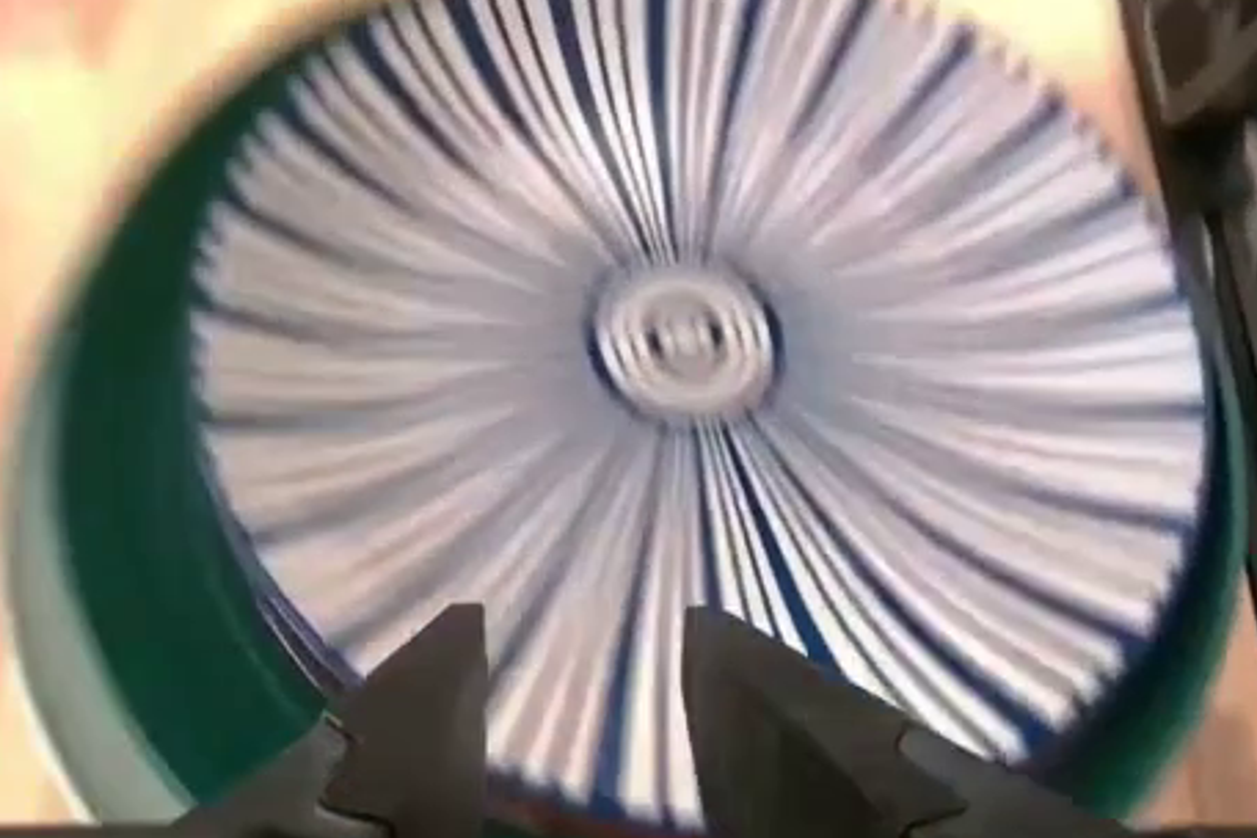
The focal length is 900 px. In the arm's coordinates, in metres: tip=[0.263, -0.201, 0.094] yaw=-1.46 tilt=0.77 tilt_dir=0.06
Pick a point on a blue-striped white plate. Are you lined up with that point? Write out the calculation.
Blue-striped white plate: pixel (693, 315)
Going straight down, the gripper lands at: (534, 749)
Error right in the image ≈ 0.034 m
Error up in the image ≈ 0.086 m
Image right, in the arm's axes = (cos(yaw), sin(yaw)) = (cos(-1.46), sin(-1.46)) = (0.111, -0.994)
Image up, in the arm's axes = (-sin(yaw), cos(yaw)) = (0.994, 0.111)
Move = error right * image right + error up * image up = 0.034 * (0.111, -0.994) + 0.086 * (0.994, 0.111) = (0.089, -0.024) m
Goal = tip + move = (0.263, -0.201) + (0.089, -0.024) = (0.352, -0.225) m
Length of the move = sqrt(0.089^2 + (-0.024)^2) = 0.092 m
Lined up (within 0.02 m)? 0.092 >= 0.02, so no
